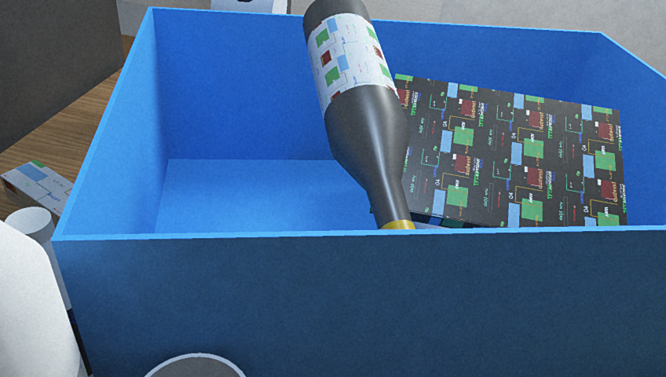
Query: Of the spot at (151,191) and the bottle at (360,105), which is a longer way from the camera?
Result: spot at (151,191)
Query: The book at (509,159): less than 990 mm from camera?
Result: yes
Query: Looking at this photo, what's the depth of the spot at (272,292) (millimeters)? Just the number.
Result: 353
